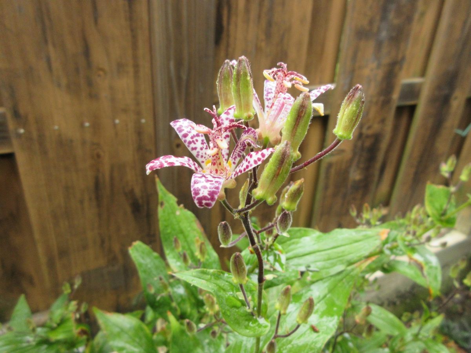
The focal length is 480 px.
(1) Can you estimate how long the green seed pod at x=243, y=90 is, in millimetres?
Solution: Somewhere around 24 mm.
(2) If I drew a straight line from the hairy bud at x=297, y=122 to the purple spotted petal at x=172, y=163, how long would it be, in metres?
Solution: ~0.048 m
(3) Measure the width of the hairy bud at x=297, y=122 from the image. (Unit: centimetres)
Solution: Maybe 0.8 cm.
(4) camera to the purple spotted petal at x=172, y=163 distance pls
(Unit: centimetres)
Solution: It's roughly 17.4 cm from the lens.
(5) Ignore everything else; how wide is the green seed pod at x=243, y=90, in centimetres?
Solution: Roughly 0.8 cm.
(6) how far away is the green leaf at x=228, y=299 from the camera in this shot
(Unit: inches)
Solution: The green leaf at x=228, y=299 sits about 7.6 in away.
